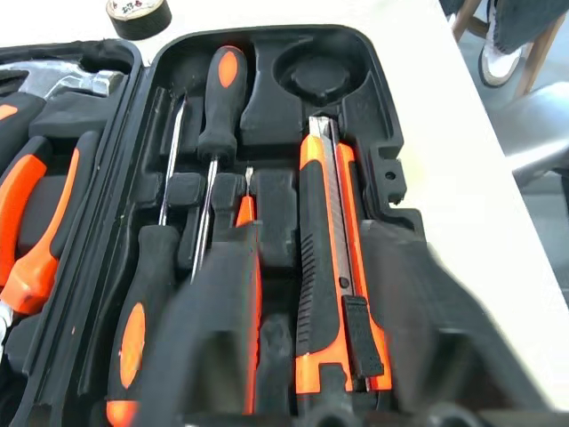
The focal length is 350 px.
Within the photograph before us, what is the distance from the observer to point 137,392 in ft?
0.426

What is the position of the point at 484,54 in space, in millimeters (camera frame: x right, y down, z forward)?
(646, -516, 1125)

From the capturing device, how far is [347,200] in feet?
0.531

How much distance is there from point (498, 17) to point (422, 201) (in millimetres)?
1125

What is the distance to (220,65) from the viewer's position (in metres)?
0.212

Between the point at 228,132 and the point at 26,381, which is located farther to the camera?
the point at 228,132

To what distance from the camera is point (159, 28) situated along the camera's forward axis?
26.3cm

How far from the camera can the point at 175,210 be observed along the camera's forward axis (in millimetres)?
174

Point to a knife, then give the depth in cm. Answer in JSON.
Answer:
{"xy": [333, 268], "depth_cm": 14.4}

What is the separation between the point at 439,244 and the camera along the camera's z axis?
17.3 centimetres

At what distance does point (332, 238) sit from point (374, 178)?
3.8 centimetres

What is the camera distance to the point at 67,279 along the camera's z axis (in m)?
0.151

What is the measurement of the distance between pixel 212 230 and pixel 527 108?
409 millimetres

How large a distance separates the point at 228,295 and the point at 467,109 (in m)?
0.199

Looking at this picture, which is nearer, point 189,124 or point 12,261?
point 12,261

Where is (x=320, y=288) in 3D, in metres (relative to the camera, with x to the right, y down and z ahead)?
(0.014, 0.030, 0.140)

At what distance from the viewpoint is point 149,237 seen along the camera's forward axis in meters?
0.163

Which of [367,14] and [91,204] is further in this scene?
[367,14]
